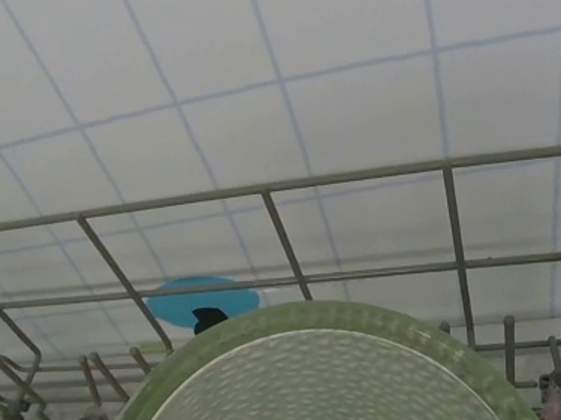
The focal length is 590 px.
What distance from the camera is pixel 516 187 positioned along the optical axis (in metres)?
0.332

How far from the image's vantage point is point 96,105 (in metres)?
0.336

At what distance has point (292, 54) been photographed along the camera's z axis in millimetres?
299

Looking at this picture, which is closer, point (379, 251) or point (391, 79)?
point (391, 79)

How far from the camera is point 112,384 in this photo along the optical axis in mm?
437

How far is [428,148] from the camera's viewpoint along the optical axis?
324 mm

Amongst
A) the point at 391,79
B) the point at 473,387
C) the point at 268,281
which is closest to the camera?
the point at 473,387

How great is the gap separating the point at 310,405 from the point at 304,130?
247 millimetres

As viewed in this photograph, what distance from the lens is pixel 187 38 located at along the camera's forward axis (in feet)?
0.991

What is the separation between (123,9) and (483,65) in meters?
0.181

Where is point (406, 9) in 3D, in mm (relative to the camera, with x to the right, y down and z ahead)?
(59, -94, 276)

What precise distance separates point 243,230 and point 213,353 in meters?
0.300

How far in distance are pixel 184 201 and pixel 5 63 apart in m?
0.124

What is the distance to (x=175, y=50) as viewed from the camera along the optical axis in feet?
1.008

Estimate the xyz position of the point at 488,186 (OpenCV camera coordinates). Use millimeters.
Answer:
(121, -14, 335)

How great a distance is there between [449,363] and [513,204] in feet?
0.915

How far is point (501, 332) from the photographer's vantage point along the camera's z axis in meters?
0.380

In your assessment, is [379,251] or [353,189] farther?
[379,251]

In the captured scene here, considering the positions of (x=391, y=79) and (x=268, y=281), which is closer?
(x=391, y=79)

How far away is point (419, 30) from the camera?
0.282 m

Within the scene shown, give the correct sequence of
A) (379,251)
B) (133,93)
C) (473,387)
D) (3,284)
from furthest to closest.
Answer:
(3,284) → (379,251) → (133,93) → (473,387)

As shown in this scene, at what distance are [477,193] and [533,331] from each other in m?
0.106

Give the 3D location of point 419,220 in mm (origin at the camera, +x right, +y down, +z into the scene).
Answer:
(86, 7, 358)
